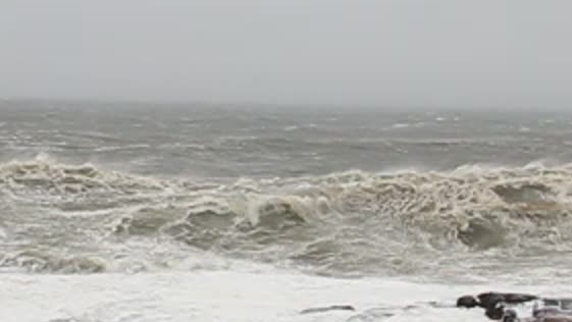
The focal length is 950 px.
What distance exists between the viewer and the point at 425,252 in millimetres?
16727

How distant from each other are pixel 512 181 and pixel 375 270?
12.0 m

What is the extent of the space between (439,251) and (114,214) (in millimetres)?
6580

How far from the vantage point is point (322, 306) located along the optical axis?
1080cm

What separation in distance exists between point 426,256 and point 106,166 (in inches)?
617

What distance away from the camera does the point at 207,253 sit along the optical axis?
1548 centimetres

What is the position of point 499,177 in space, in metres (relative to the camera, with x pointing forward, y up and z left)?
(26.65, -0.47, -5.72)

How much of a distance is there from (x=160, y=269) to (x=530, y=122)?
6589 centimetres

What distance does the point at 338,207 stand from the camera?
70.8ft

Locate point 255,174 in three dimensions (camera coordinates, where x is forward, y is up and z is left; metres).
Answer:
(29.48, -0.43, 0.96)

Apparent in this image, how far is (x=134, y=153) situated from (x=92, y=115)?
34.4 meters

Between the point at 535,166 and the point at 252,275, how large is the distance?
2040cm

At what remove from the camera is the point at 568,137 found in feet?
179

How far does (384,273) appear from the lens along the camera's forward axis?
45.7ft

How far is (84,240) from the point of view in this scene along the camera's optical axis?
15.9 metres

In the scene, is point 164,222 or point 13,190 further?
point 13,190

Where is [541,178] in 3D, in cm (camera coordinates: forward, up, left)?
(2623, -49, -674)

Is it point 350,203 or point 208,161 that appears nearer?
point 350,203

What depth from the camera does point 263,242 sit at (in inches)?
669

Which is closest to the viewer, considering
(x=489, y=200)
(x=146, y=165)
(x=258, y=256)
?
(x=258, y=256)

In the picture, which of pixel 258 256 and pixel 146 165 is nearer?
pixel 258 256

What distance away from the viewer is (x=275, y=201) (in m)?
20.9

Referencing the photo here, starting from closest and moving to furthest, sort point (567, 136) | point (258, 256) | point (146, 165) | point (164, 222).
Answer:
point (258, 256)
point (164, 222)
point (146, 165)
point (567, 136)
